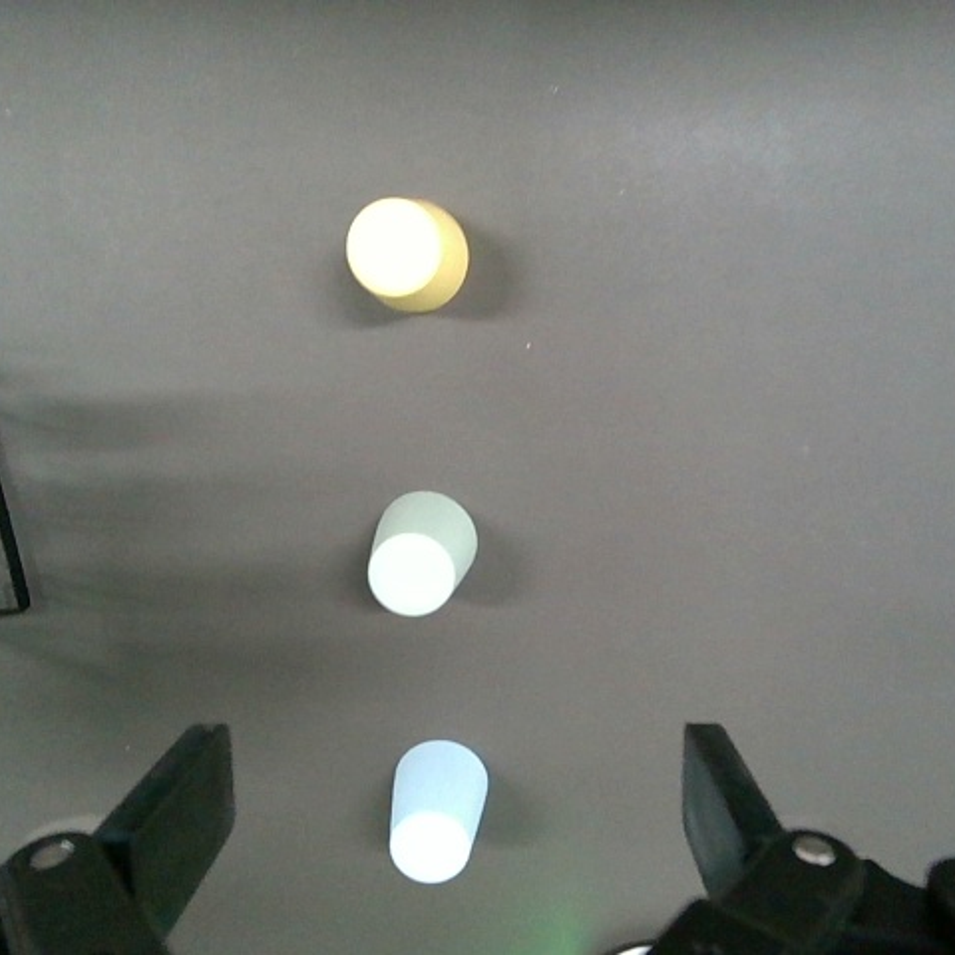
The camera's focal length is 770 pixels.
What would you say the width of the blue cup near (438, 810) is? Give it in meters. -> 0.066 meters.
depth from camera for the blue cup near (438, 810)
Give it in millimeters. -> 538 millimeters.
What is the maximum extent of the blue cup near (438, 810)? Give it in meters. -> 0.106 meters.
